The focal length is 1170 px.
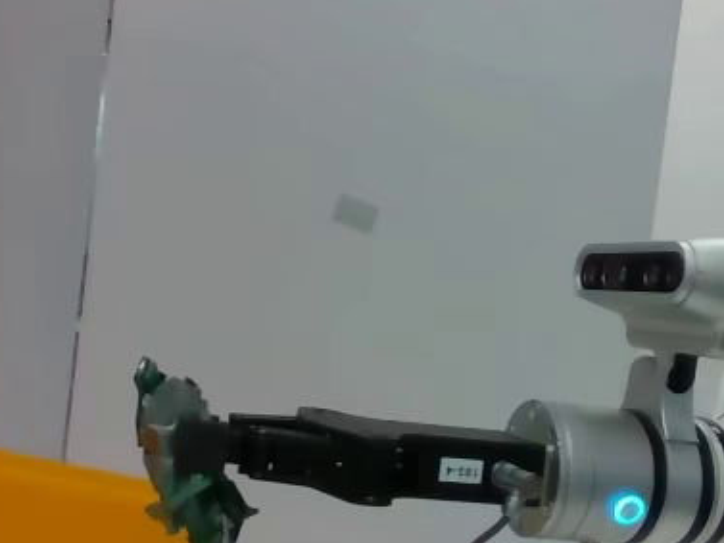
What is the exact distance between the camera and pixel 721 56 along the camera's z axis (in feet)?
8.16

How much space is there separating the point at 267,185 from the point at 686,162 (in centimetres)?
182.7

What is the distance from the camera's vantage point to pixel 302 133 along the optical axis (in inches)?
33.12

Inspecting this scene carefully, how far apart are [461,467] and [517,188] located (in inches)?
14.11

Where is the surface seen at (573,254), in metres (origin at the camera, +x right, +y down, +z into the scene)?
(0.145, -0.012, 0.805)

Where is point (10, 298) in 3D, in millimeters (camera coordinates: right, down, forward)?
(-234, 18, 782)

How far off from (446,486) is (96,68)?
1.634 ft

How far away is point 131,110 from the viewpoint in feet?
2.84

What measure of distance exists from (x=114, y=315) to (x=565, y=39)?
38.1 cm

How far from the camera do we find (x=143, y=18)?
2.837ft

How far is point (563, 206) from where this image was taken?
808 mm

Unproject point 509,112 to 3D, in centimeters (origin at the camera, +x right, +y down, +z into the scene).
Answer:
(10.2, -11.1, 81.5)

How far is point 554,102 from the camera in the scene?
0.81 meters

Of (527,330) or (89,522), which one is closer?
(89,522)

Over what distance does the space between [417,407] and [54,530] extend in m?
0.34

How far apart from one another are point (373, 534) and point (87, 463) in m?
0.22

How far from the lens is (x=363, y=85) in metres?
0.83

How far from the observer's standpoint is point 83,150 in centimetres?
85.6

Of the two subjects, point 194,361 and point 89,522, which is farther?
point 194,361

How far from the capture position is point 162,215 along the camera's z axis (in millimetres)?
861

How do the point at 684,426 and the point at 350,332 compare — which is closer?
the point at 684,426
